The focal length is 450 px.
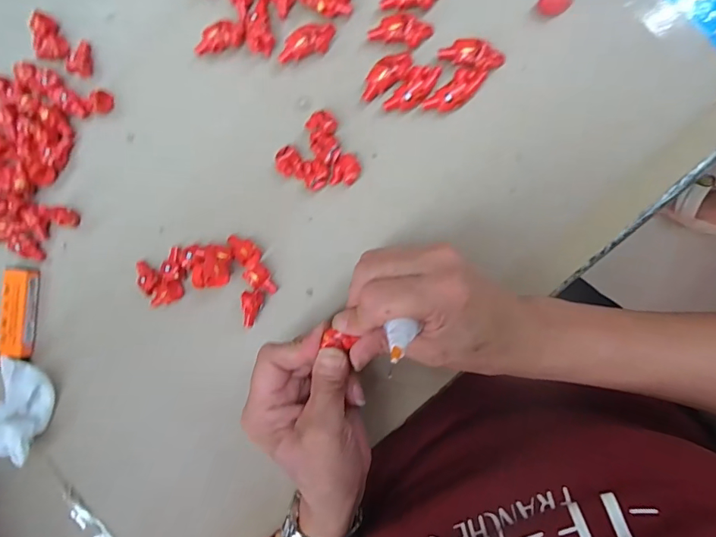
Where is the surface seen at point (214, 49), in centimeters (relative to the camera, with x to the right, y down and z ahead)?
(-10.3, -15.7, 32.3)

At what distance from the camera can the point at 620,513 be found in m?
0.207

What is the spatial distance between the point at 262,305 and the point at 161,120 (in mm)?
153

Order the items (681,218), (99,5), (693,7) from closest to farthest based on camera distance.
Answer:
(693,7) < (99,5) < (681,218)

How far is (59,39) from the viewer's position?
1.136 ft

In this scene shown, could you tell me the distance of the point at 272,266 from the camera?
330 mm

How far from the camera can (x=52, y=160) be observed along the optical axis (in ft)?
1.127

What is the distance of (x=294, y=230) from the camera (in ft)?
1.069

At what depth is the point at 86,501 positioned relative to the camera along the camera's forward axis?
35.9 cm

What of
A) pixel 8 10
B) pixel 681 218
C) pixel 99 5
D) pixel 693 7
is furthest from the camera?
pixel 681 218

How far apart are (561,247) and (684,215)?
761mm

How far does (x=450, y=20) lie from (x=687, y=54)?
152 millimetres

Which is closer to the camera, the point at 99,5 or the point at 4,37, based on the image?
the point at 99,5

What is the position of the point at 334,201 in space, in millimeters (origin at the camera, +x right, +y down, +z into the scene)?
(-17, -48, 319)

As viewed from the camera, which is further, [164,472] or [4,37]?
[4,37]

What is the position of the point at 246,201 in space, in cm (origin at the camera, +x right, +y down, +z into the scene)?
(-8.1, -4.9, 33.0)

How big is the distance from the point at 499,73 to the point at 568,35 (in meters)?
0.048

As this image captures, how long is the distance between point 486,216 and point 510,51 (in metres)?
0.111

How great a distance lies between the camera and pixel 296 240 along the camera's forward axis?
0.326m

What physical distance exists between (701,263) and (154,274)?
1007 mm

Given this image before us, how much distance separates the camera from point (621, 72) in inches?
11.37

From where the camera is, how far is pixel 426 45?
11.89 inches
